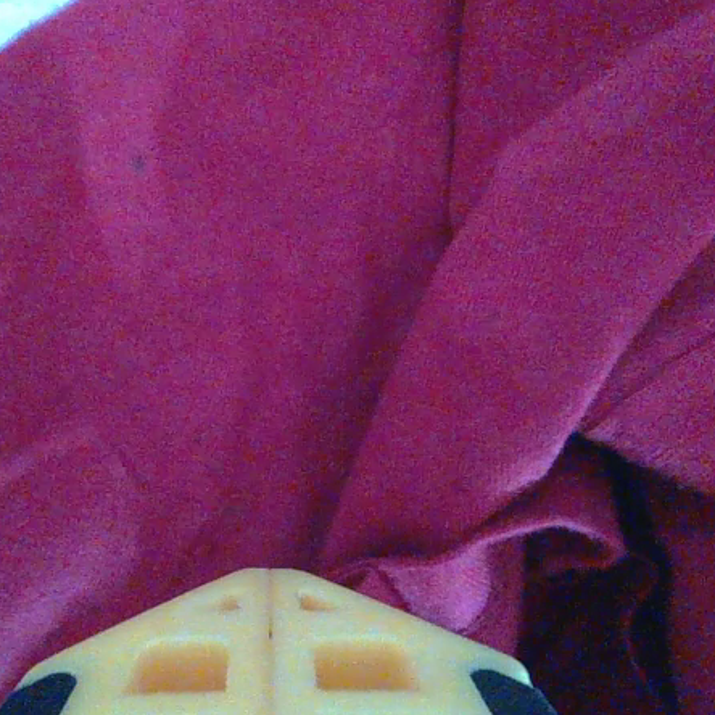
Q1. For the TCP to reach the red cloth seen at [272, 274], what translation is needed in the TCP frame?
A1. right 0 cm / up 4 cm / forward 4 cm

